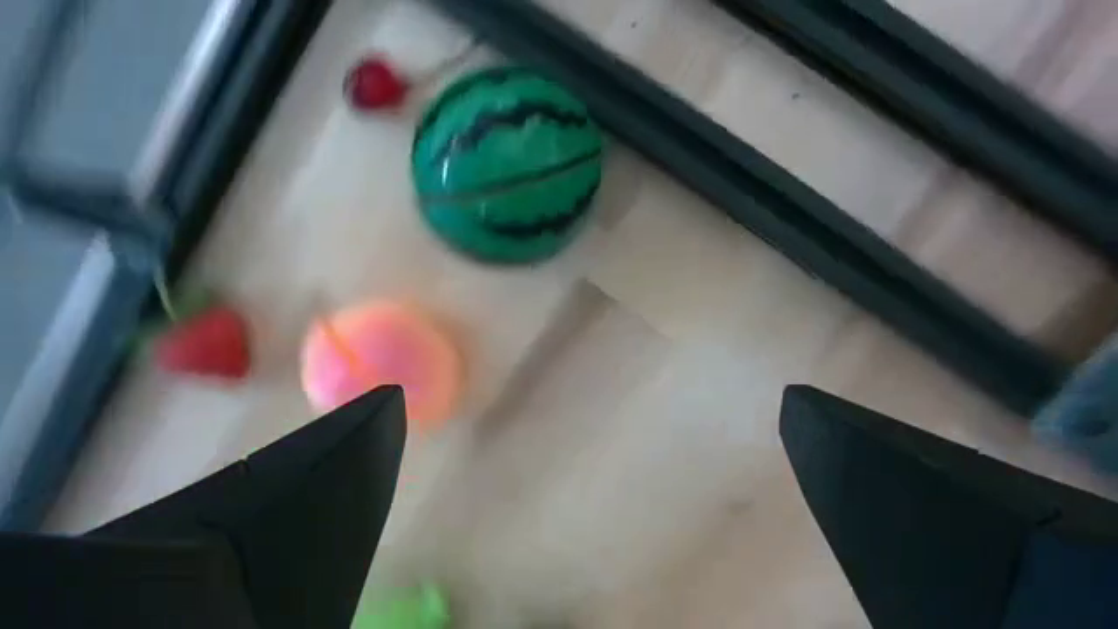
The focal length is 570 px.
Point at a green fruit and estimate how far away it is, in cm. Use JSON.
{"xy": [507, 149], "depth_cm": 15.5}
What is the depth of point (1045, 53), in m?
0.176
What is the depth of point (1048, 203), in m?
0.168
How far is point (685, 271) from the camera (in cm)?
20.6
